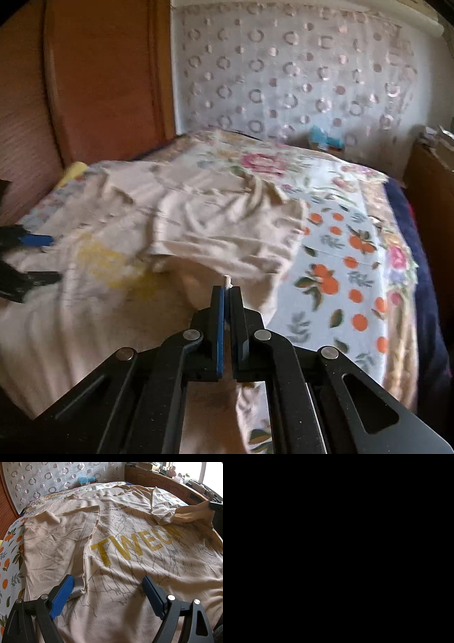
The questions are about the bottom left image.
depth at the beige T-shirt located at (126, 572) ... 13 cm
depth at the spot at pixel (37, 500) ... 84 cm
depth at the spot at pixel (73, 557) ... 13 cm
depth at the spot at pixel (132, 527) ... 18 cm
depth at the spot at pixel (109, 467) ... 148 cm
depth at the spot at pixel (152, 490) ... 31 cm
